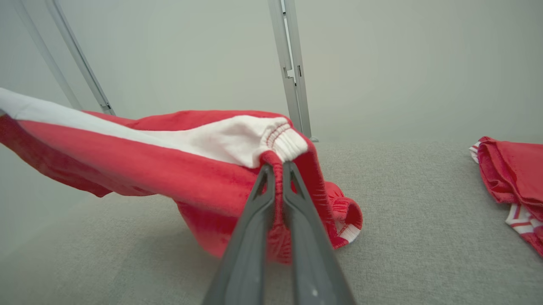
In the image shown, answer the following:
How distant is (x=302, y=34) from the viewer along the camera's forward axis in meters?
0.629

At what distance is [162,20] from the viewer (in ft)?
2.478

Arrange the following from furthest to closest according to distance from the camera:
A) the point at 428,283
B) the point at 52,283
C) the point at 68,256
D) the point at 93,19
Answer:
1. the point at 93,19
2. the point at 68,256
3. the point at 52,283
4. the point at 428,283

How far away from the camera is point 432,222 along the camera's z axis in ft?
0.735

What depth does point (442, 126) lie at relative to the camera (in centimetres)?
61.6

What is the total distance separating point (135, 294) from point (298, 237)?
0.897ft

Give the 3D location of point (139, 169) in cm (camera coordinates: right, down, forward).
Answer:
(-7.2, 1.0, 11.3)

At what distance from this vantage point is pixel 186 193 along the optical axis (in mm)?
109

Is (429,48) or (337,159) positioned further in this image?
(429,48)

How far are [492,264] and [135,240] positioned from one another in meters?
0.422

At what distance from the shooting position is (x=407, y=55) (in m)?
0.564

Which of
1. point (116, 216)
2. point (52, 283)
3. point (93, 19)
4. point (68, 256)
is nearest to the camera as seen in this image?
point (52, 283)

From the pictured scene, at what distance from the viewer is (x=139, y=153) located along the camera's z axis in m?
0.119

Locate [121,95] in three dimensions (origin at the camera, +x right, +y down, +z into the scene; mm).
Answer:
(-752, -283, 1032)

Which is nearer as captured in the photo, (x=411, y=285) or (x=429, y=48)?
(x=411, y=285)

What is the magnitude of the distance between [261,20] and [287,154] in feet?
2.254

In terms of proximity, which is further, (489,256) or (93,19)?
(93,19)

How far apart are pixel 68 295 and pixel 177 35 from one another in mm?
808

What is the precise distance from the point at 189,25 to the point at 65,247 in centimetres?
73.3

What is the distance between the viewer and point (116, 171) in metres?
0.116

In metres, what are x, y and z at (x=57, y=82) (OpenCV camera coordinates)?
(-0.950, -0.311, 0.883)

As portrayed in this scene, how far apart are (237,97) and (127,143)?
724 millimetres

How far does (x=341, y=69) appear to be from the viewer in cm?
64.0
